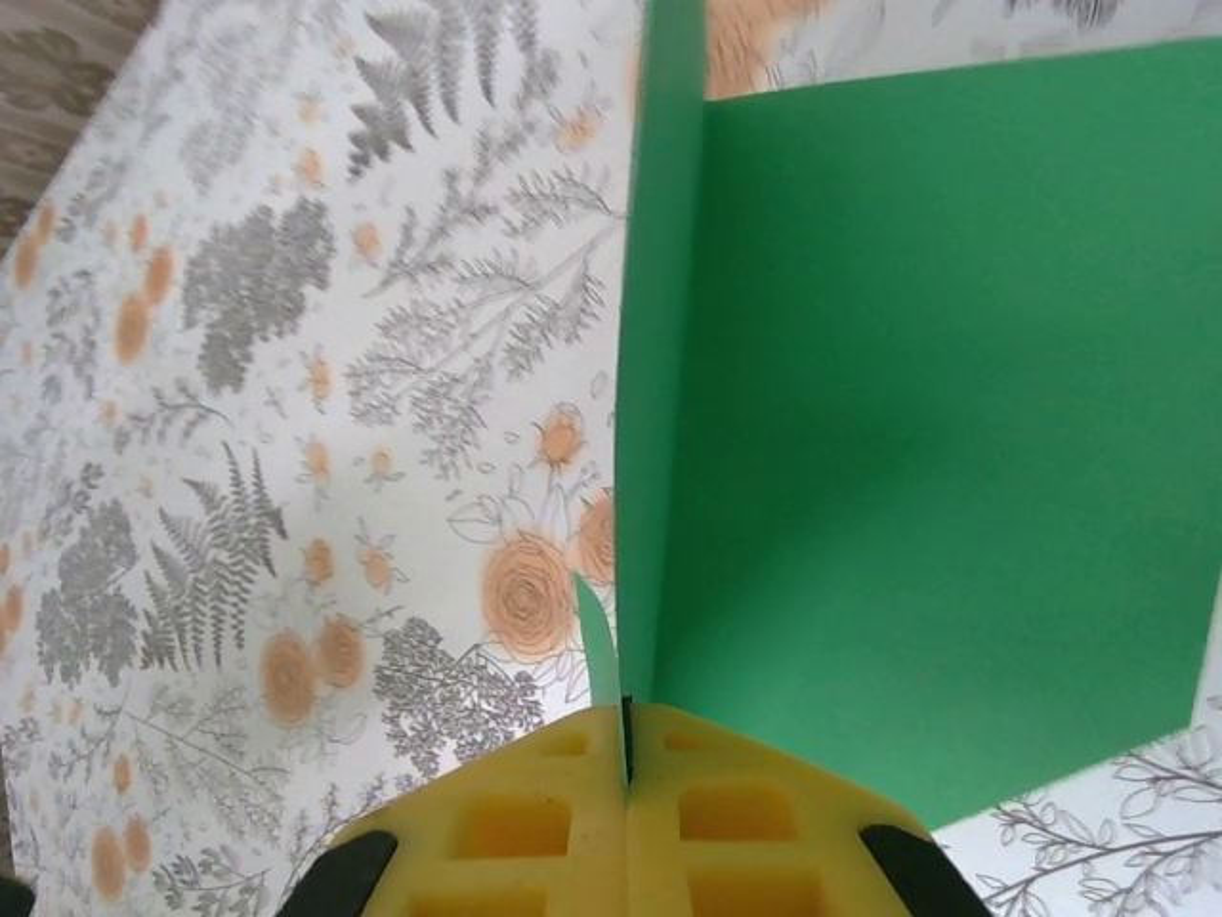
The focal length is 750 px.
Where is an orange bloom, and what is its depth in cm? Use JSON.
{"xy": [527, 593], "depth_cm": 25.1}
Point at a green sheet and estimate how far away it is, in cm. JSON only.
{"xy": [940, 511], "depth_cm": 16.9}
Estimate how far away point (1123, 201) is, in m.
0.155
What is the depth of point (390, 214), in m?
0.298
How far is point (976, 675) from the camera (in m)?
0.167
